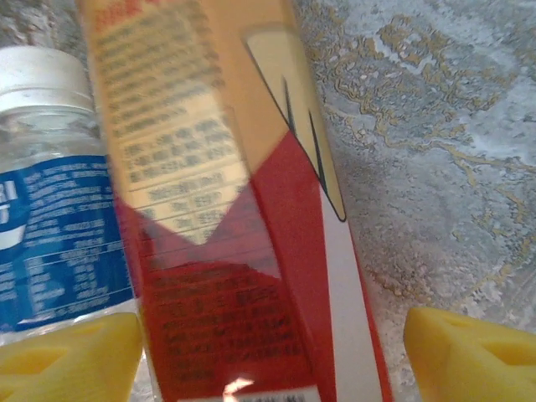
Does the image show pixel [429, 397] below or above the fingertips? Pixel [429, 397] appears below the fingertips in the image.
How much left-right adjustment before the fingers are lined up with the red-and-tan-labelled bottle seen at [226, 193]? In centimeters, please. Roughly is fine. 1 centimeter left to line up with the red-and-tan-labelled bottle seen at [226, 193].
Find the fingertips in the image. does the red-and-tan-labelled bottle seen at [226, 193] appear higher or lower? In the image, the red-and-tan-labelled bottle seen at [226, 193] appears higher than the fingertips.
